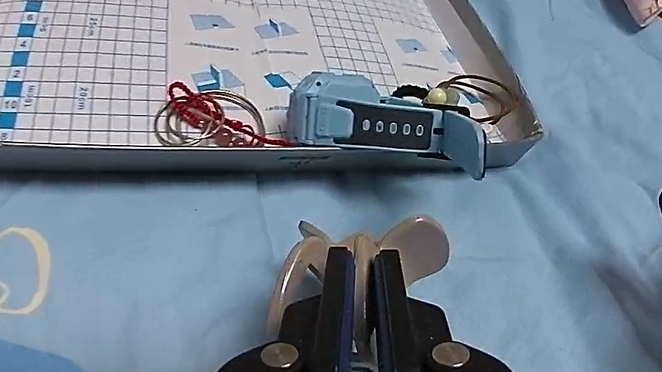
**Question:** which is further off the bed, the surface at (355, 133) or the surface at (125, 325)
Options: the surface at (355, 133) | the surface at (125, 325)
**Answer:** the surface at (355, 133)

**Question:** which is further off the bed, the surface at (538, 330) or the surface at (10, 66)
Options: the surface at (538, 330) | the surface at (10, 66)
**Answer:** the surface at (10, 66)

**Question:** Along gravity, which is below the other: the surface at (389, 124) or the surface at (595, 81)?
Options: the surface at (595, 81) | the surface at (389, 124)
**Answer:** the surface at (595, 81)

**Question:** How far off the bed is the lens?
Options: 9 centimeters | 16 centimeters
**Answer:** 16 centimeters

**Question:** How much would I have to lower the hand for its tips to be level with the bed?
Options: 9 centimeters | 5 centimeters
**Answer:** 5 centimeters

